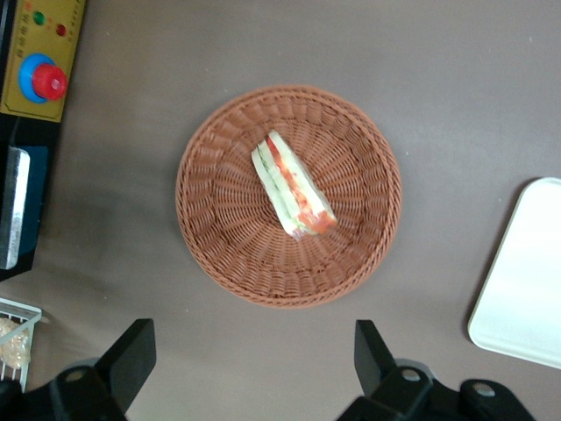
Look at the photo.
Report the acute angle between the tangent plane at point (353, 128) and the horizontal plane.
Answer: 63°
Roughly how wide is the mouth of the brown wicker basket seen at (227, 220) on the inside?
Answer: 11 in
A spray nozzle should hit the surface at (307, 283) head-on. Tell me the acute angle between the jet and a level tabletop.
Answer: 31°
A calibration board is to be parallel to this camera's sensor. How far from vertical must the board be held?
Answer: 79°
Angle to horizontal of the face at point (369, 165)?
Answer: 62°
